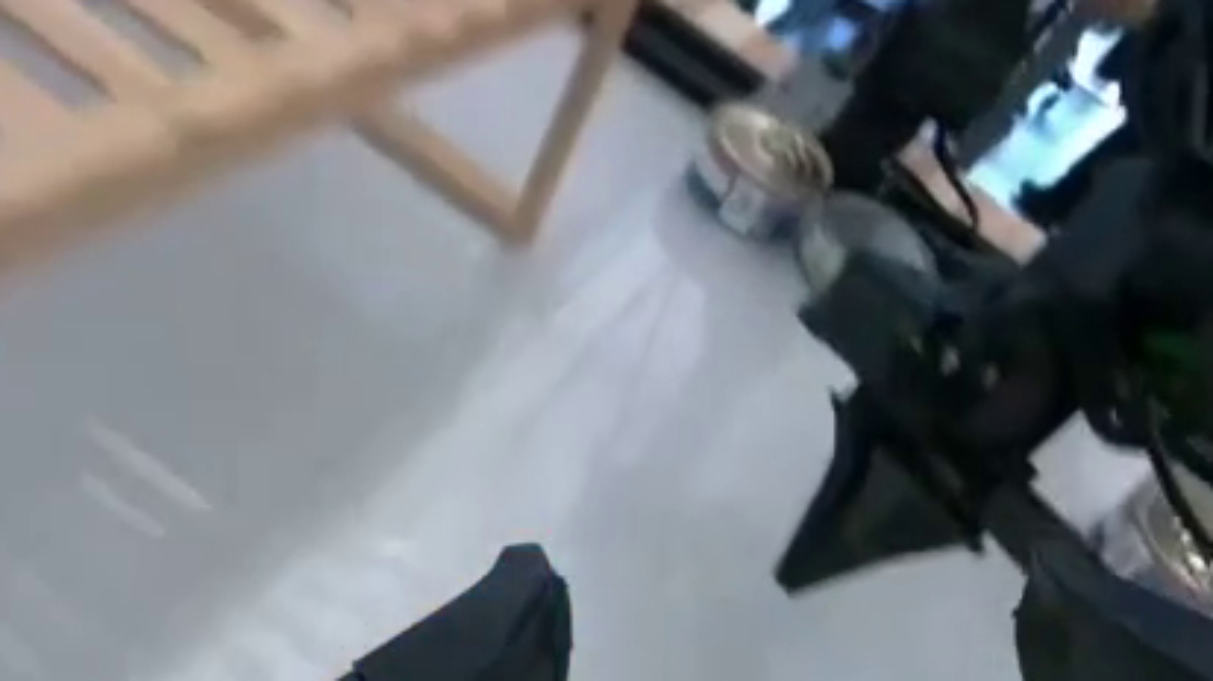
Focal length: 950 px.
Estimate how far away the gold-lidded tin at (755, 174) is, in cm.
59.6
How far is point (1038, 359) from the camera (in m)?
0.330
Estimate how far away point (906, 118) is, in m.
0.623
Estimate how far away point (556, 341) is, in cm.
47.0
